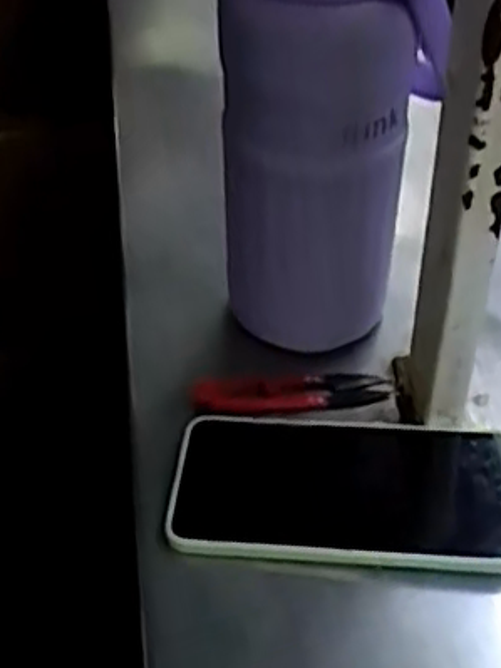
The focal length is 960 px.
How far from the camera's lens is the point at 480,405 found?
0.500m

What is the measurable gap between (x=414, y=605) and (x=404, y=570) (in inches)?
0.66

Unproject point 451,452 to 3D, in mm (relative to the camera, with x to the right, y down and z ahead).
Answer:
(100, 59, 473)

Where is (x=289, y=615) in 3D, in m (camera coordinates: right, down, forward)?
(0.017, 0.123, 0.412)

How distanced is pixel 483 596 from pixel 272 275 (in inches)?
7.46

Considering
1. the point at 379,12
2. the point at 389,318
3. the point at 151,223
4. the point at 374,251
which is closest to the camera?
the point at 379,12

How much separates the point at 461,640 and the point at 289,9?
267 mm

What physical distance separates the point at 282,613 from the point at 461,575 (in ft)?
0.269

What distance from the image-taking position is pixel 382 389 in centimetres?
50.6

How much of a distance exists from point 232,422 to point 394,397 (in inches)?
3.56

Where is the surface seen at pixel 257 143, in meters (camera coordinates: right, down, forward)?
(0.003, -0.086, 0.449)

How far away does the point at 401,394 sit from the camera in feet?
1.652

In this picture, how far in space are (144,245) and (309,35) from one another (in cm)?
26.2

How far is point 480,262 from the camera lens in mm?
392

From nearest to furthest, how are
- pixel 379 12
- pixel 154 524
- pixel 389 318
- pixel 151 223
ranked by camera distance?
pixel 379 12, pixel 154 524, pixel 389 318, pixel 151 223

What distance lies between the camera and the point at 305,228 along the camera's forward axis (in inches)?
18.25

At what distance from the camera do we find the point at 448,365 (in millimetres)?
435

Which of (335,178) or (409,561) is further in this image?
(335,178)

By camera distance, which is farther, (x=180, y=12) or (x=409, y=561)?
(x=180, y=12)

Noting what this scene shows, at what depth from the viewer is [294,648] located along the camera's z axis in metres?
0.399

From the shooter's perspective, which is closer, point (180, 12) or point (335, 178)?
point (335, 178)

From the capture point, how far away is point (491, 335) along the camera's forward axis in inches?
20.97

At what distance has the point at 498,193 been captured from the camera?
1.225 feet
